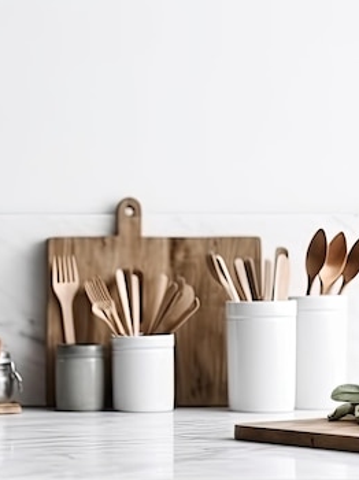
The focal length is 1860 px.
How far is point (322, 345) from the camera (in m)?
2.722
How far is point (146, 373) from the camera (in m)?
2.688
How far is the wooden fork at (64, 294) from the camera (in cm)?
278.0
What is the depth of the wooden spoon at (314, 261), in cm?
271.7
